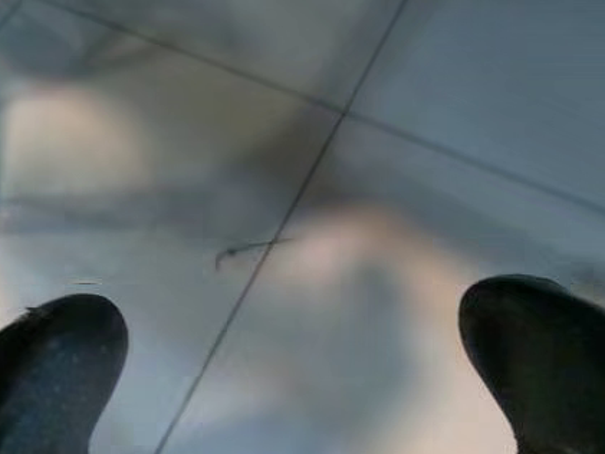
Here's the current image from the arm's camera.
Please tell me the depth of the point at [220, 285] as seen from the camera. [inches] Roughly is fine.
It's about 29in away.

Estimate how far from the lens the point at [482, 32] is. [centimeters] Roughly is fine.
It's 89cm away.

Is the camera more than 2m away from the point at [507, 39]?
No.

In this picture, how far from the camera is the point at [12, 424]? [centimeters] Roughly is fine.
The depth is 6cm.

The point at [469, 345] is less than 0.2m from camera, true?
Yes.

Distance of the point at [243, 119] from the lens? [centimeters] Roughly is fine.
The depth is 84cm.

